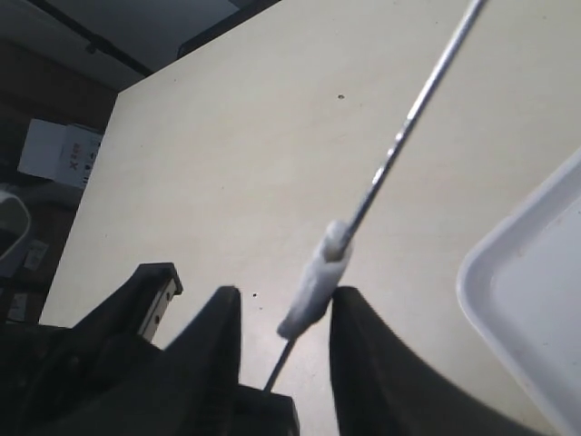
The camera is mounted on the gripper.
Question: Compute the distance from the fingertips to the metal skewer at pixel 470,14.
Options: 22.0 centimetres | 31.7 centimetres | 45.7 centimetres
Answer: 31.7 centimetres

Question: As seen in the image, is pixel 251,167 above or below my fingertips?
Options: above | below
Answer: above

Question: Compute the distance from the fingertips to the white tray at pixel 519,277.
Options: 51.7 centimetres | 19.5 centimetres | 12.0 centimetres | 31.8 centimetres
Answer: 19.5 centimetres

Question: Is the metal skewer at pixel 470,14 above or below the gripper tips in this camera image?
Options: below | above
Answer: above

